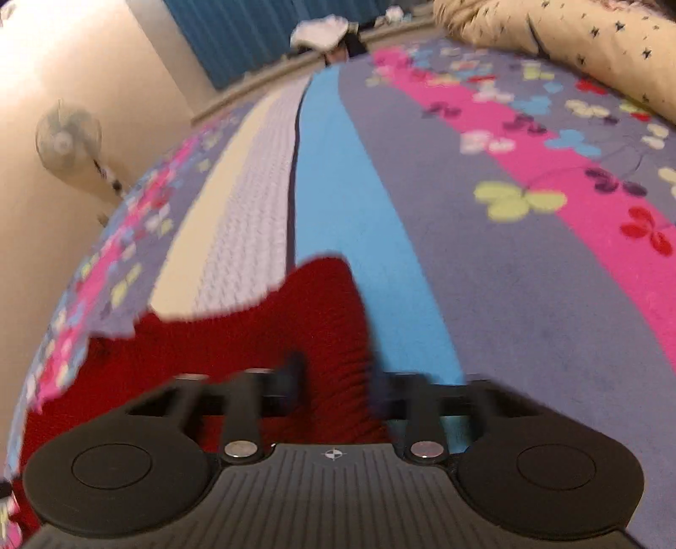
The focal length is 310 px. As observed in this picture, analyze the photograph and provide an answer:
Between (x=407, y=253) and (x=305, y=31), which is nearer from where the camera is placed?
(x=407, y=253)

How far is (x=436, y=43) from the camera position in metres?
0.838

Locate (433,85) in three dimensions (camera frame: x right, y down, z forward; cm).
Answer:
(19.5, -38.9, 51.6)

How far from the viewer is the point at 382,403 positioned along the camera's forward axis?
8.7 cm

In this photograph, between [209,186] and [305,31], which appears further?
[305,31]

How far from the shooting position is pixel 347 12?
5.341ft

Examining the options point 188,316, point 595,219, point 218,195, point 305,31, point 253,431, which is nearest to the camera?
point 253,431

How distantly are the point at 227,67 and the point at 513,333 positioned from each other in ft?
8.373

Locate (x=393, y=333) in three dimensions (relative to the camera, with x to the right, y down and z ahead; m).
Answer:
(0.036, 0.032, 0.192)

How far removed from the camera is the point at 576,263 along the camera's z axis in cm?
16.8

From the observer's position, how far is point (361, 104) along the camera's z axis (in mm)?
538

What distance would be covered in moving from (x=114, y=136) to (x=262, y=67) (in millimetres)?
1170

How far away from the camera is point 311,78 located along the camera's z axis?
0.984m

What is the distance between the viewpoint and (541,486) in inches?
1.55

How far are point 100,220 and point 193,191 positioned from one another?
1604 mm

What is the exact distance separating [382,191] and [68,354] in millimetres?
523

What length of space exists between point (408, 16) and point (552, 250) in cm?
192.6

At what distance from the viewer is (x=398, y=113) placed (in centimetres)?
44.7

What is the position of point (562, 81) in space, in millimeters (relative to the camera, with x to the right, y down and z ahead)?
(413, -364, 373)

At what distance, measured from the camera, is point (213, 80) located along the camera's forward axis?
1.942 m

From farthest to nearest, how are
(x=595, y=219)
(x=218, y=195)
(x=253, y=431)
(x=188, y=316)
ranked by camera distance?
(x=218, y=195), (x=188, y=316), (x=595, y=219), (x=253, y=431)

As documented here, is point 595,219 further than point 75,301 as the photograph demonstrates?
No

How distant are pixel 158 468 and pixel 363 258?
217 mm
